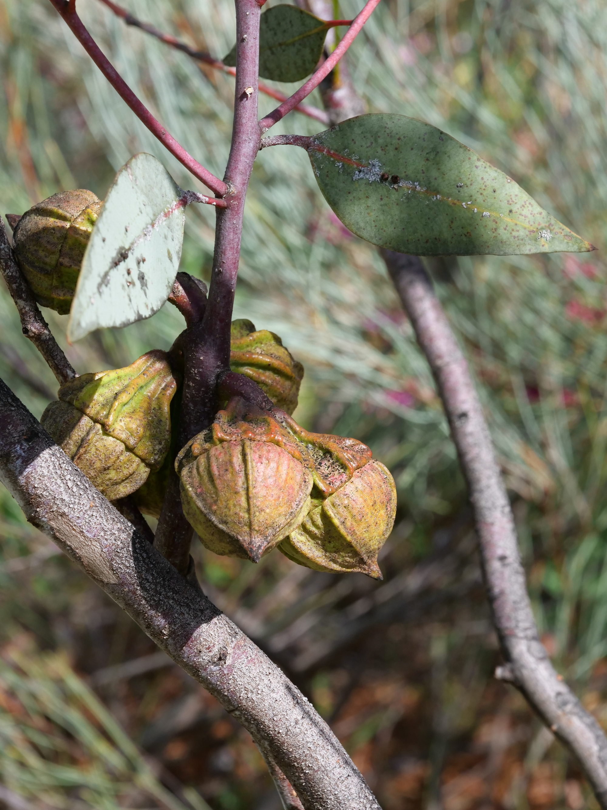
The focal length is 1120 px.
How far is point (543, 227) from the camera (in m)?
0.244
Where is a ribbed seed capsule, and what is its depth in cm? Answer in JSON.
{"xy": [116, 422], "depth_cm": 26.3}
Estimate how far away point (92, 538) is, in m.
0.244
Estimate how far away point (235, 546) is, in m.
0.245
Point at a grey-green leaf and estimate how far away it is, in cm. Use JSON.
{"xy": [429, 193], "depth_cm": 25.4}
